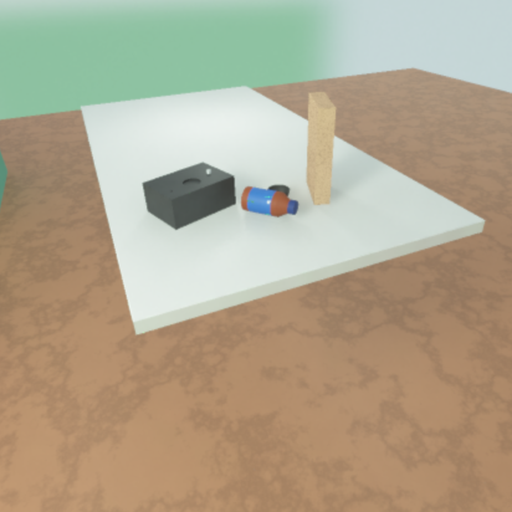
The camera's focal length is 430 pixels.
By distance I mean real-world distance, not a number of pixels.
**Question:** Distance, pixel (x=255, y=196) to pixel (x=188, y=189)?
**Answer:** About 13.6cm.

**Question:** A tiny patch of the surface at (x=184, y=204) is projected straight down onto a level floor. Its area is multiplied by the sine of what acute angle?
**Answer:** About 0°.

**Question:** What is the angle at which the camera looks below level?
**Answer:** About 35°.

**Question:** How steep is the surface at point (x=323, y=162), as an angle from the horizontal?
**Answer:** About 90°.

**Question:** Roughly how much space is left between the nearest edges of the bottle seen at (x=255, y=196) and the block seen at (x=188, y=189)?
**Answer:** About 3.3cm.

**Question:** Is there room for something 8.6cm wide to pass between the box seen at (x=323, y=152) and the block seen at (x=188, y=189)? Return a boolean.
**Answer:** True

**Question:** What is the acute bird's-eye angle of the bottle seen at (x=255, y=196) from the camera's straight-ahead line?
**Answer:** About 63°.

